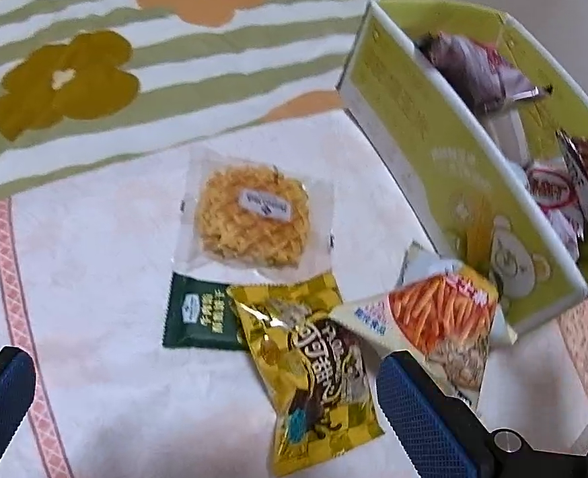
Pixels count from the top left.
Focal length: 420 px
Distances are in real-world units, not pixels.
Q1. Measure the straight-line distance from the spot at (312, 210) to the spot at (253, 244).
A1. About 7.0 centimetres

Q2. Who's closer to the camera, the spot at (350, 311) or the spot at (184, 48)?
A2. The spot at (350, 311)

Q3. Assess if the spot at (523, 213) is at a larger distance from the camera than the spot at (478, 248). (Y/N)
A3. N

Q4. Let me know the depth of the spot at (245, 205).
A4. About 31.1 centimetres

